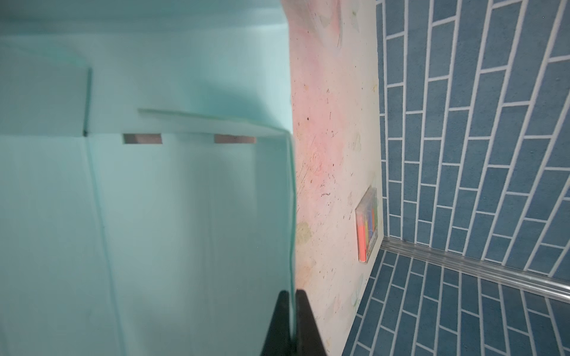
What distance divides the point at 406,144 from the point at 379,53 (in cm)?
21.9

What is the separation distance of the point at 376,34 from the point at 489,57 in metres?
0.206

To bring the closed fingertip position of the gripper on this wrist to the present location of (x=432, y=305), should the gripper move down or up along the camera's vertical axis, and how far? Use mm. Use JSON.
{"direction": "down", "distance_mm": 255}

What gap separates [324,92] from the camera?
27.7 cm

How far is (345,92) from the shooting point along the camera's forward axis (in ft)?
1.075

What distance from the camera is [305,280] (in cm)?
28.8

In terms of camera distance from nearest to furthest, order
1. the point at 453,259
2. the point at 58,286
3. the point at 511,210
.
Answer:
the point at 58,286 → the point at 511,210 → the point at 453,259

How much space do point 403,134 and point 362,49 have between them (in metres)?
0.250

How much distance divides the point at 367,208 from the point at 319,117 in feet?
0.823

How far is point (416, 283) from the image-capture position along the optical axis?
61.1 cm

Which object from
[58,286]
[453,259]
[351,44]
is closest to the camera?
[58,286]

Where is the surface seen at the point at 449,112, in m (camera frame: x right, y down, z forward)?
(0.352, -0.153, 0.444)

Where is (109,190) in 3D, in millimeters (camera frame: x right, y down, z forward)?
(-91, 2, 101)

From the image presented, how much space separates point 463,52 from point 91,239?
580mm

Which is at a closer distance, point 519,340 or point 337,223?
point 337,223

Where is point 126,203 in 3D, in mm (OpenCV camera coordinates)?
(-86, 9, 106)

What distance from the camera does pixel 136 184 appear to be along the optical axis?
0.105m

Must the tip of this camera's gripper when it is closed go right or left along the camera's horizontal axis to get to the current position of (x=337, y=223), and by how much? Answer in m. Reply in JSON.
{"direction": "right", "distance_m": 0.086}

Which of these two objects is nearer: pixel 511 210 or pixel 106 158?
pixel 106 158

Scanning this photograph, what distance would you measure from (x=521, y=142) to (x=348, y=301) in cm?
47.1

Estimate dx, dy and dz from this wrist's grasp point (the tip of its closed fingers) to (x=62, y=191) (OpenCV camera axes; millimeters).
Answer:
(-101, -48, -5)

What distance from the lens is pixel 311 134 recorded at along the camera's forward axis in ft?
0.854

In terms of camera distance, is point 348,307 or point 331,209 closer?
point 331,209

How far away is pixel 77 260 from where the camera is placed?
0.310 feet

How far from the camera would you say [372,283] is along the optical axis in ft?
2.119

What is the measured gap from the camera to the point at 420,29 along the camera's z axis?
402mm

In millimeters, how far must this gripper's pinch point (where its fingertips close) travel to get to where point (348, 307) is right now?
449
